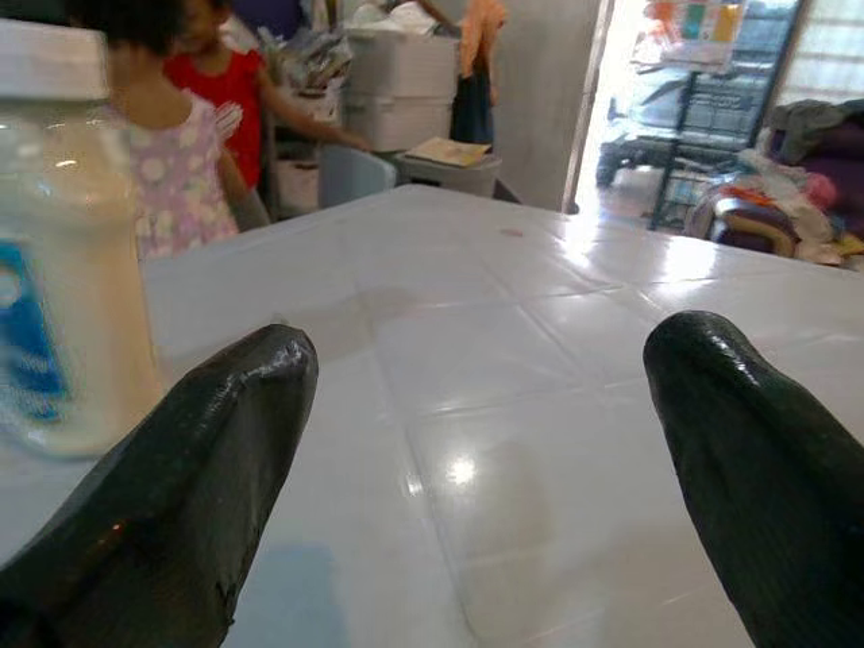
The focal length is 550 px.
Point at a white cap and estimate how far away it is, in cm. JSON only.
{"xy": [49, 61], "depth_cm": 15.8}
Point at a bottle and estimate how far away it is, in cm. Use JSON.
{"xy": [78, 384], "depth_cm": 19.1}
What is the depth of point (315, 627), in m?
0.16
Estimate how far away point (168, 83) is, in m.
0.96
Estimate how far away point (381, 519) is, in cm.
20.0
